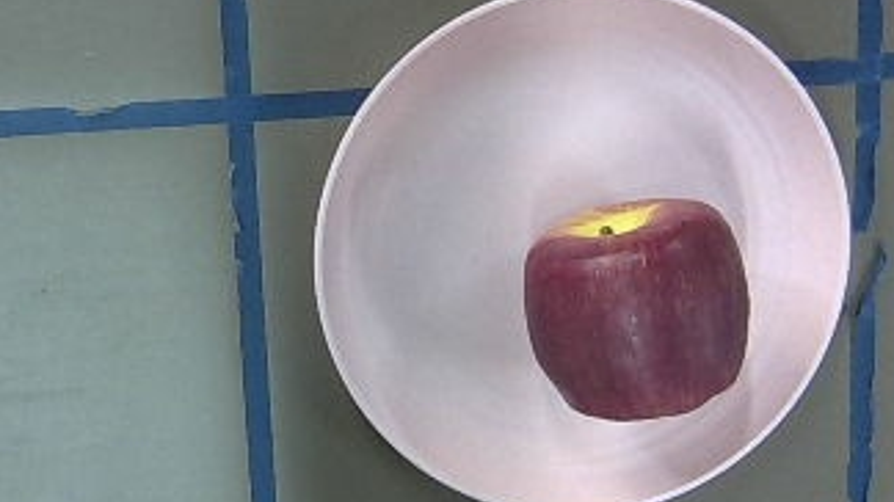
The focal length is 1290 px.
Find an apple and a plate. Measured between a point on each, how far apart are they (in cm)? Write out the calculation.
Apple: pixel (636, 296), depth ≈ 41.9 cm
Plate: pixel (555, 103), depth ≈ 48.1 cm
Difference in the image plane ≈ 7.2 cm
Depth difference = 48.1 - 41.9 = 6.2 cm
Straight-line distance = √(difference in the image plane² + depth difference²) = √(7.2² + 6.2²) = 9.5 cm
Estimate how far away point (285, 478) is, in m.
0.51
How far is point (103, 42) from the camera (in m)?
0.47
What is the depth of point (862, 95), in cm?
48.9
